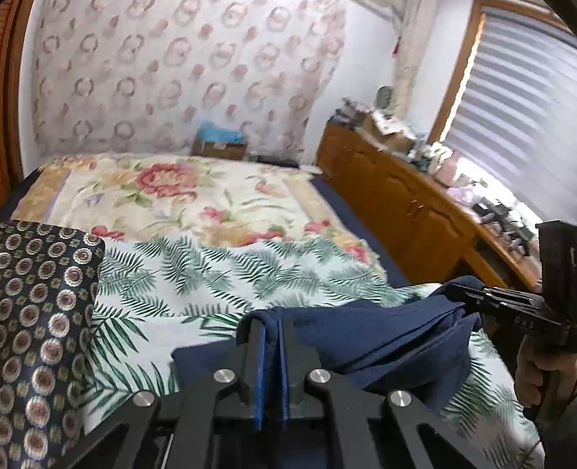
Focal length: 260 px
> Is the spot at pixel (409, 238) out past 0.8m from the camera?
Yes.
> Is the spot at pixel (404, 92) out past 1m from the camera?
Yes.
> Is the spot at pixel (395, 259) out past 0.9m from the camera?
Yes.
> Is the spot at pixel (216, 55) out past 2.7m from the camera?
No.
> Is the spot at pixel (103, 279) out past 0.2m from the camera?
Yes.
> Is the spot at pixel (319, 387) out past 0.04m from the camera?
Yes.
